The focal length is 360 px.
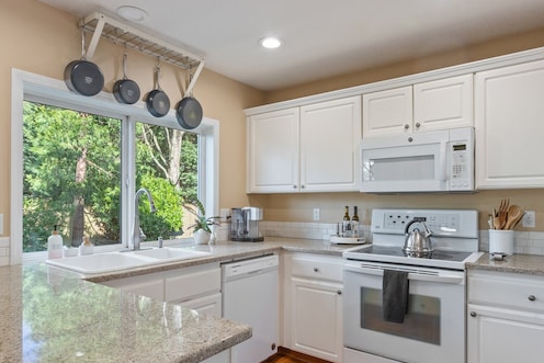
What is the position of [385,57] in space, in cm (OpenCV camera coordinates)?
(87, -95, 285)

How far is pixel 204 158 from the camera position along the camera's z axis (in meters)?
3.16

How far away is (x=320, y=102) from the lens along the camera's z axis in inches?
117

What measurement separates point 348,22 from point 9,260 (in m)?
2.35

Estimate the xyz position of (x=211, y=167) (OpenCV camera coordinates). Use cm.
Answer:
(-53, -12, 310)

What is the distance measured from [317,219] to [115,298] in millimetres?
2303

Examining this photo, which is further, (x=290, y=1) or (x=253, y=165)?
(x=253, y=165)

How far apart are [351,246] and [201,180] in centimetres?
140

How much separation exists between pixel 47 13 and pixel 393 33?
6.88 ft

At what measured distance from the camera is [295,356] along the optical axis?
2.65m

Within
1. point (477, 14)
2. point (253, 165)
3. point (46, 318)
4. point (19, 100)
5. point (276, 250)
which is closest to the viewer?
point (46, 318)

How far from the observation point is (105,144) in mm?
2504

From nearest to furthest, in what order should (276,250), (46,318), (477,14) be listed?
(46,318) → (477,14) → (276,250)

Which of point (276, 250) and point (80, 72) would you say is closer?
point (80, 72)

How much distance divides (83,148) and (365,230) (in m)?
2.22

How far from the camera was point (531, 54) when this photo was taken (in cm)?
219

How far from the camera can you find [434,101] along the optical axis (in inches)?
98.1

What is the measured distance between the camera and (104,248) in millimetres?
2372

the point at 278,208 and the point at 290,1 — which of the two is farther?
the point at 278,208

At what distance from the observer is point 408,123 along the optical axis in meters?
2.58

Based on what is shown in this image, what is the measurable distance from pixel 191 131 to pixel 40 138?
3.93 ft

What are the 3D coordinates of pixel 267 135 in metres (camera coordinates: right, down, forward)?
(-0.05, -0.41, 3.28)

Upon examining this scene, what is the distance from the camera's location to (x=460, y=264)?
1999 mm
